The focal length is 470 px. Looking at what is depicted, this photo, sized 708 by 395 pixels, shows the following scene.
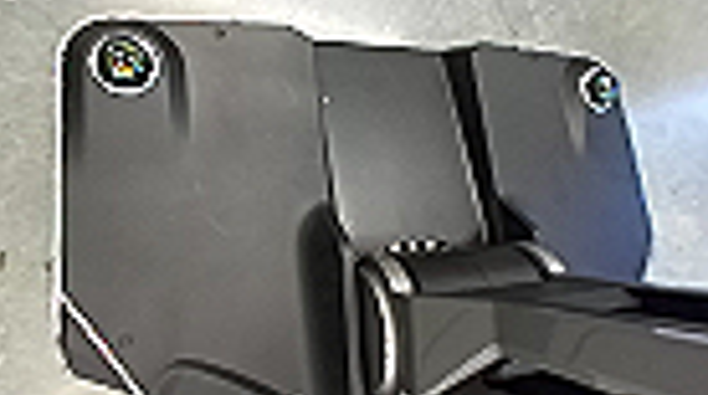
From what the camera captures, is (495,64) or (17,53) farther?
(17,53)

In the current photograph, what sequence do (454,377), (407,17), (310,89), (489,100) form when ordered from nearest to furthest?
(454,377) < (310,89) < (489,100) < (407,17)

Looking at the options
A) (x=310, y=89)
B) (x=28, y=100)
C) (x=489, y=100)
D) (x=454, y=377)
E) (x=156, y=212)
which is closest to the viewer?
(x=454, y=377)

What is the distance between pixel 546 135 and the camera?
0.556 m

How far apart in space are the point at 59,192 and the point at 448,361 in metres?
0.345

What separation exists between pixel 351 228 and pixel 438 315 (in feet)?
0.577

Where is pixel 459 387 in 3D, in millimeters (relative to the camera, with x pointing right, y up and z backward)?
(72, -130, -314)

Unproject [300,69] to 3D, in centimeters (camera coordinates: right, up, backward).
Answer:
(-5.4, 12.9, -47.3)

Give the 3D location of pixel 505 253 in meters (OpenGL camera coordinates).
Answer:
(0.135, -0.051, -0.411)

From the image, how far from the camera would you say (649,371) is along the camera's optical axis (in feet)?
0.629

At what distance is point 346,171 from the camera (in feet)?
1.632

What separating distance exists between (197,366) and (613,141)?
0.549 metres

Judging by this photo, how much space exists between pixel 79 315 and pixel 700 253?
4.129 ft

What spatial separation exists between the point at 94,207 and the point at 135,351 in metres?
0.123

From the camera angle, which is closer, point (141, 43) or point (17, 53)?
point (141, 43)

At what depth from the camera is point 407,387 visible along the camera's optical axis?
13.51 inches

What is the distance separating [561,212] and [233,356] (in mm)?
394

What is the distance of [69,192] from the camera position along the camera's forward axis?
38.6 cm

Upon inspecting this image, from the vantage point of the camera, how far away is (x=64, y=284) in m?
0.373

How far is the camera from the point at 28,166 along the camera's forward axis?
0.645 m

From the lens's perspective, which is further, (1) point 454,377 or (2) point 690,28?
(2) point 690,28

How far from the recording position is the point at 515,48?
1.868 feet

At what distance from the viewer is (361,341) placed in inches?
15.14
